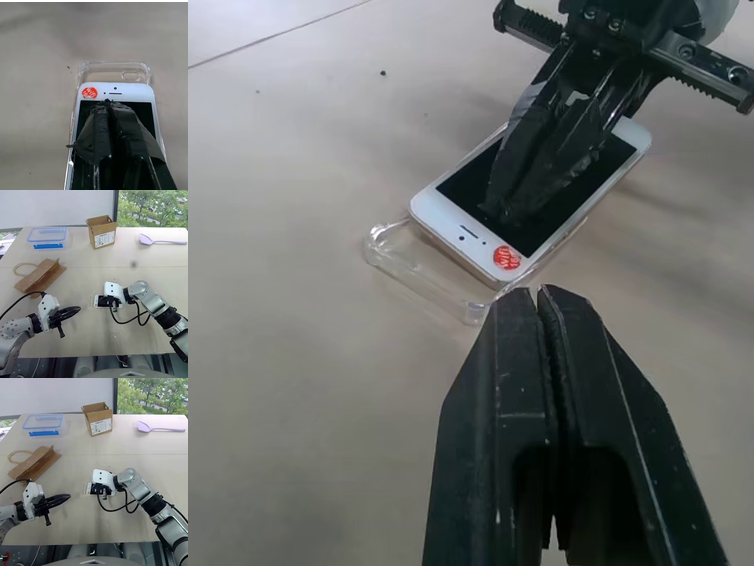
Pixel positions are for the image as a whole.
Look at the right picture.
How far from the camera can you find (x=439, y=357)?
0.536 feet

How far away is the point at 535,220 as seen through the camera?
0.192 m

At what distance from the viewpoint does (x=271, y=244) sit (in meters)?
0.189

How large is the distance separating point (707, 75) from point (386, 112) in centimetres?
15.7

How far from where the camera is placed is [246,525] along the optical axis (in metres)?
0.127

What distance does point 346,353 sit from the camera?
0.162m

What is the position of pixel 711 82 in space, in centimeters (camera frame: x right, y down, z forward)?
(8.8, -7.4, 16.5)

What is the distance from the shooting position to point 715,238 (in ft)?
0.683

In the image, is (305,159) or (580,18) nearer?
(580,18)

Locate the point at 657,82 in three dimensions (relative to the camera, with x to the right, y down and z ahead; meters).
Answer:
(0.076, -0.082, 0.184)

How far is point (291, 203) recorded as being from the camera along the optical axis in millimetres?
204

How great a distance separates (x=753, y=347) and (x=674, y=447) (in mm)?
142

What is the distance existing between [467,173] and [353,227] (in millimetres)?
55

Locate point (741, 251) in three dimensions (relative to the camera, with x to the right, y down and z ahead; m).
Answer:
(0.123, -0.014, 0.205)

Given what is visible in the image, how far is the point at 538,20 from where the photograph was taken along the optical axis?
0.658ft

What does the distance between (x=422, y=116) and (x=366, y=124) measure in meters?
0.030

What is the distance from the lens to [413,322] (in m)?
0.172

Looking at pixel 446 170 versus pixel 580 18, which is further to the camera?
pixel 446 170

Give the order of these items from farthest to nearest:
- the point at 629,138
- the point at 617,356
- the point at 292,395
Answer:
the point at 629,138, the point at 292,395, the point at 617,356

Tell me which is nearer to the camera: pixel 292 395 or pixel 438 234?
pixel 292 395

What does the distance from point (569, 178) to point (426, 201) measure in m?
0.060

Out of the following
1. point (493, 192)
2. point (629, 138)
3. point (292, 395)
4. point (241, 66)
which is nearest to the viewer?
point (292, 395)

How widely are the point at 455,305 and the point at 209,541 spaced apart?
102 millimetres
